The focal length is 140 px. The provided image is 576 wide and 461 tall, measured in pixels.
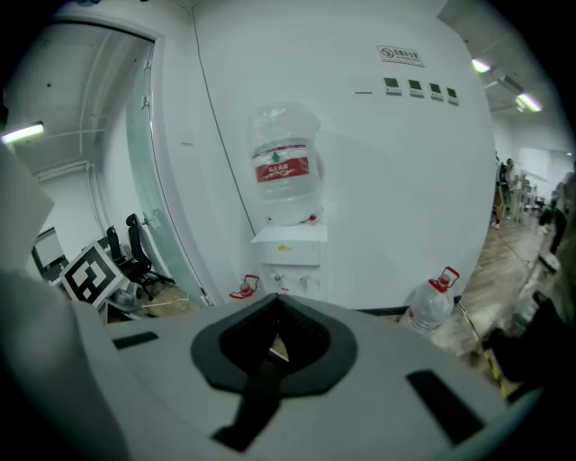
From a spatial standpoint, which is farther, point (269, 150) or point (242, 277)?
point (242, 277)

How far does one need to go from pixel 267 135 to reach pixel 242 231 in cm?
58.3

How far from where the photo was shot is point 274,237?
1.642 feet

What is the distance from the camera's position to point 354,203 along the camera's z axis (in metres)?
0.597

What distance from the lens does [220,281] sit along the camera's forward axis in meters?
0.880

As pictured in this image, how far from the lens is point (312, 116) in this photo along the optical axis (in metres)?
0.359

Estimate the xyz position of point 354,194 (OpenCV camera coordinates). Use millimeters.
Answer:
(323, -162, 581)

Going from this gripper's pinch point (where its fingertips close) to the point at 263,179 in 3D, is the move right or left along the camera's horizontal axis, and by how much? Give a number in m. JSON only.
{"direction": "left", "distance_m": 0.066}

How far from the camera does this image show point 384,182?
517 millimetres

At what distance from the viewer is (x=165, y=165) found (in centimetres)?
53.4

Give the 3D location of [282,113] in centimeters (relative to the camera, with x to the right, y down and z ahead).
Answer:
(-0.7, -35.4, 34.1)

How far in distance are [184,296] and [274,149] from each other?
1.800m

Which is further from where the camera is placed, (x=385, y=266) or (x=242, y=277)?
(x=242, y=277)

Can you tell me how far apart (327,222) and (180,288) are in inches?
62.09

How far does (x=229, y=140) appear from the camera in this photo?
624 mm

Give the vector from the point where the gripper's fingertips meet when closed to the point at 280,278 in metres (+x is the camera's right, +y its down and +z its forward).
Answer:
(-0.010, 0.148, 0.436)

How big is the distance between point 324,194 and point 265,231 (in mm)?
330

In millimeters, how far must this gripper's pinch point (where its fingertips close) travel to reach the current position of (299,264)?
390

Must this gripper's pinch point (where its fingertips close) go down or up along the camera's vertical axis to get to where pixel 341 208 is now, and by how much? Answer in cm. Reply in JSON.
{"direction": "up", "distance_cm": 15.6}

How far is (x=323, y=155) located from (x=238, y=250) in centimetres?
76.8

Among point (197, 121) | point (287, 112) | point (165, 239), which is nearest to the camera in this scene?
point (287, 112)

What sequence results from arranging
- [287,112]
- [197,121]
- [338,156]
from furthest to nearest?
[197,121] → [338,156] → [287,112]

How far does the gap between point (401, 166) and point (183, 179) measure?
1107 mm

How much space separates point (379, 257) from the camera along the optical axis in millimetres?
657

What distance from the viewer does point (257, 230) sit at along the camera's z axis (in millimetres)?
785

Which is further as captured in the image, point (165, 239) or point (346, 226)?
point (165, 239)

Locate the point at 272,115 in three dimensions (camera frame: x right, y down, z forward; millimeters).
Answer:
(-38, -355, 350)
